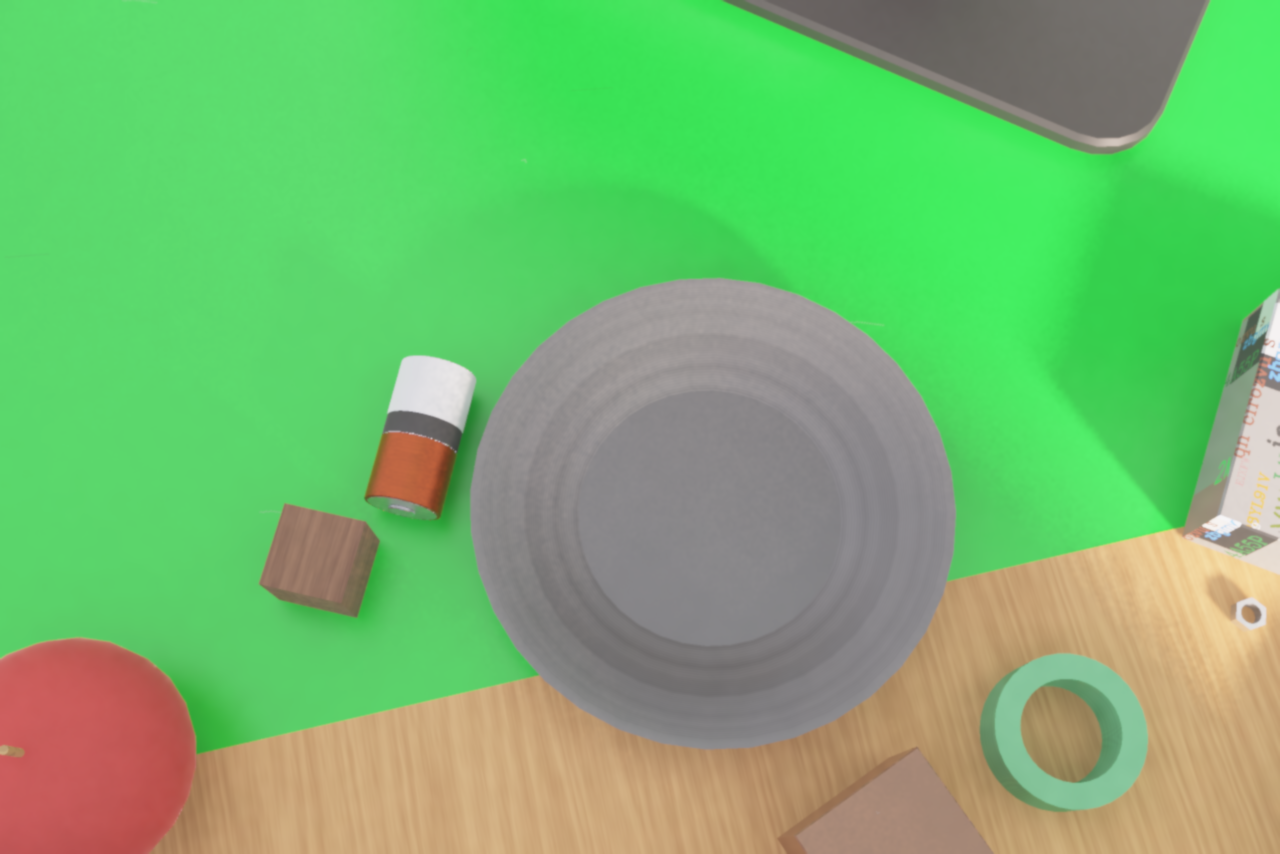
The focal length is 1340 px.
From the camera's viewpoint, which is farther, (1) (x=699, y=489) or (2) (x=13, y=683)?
(1) (x=699, y=489)

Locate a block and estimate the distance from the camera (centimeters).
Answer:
(320, 560), 42.6 centimeters

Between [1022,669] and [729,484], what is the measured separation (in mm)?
112

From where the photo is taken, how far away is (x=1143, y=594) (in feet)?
1.487

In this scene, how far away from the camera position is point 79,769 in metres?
0.369

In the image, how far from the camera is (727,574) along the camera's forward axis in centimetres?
44.9

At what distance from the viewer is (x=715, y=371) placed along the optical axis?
1.537 feet

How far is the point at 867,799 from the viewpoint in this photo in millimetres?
388

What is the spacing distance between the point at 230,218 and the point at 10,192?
0.082 metres

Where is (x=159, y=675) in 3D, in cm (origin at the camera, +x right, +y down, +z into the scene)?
(-14.4, 7.4, 40.2)

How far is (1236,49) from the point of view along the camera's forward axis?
20.48 inches

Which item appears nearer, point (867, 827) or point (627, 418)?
point (867, 827)

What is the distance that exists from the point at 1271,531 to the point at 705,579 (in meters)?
0.182

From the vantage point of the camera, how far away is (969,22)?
0.511 metres

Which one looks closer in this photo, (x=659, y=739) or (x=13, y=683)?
(x=13, y=683)

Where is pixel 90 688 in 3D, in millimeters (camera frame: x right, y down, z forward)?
(-155, 74, 379)

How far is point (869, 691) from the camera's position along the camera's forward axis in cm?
42.0

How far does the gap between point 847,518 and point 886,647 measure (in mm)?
49
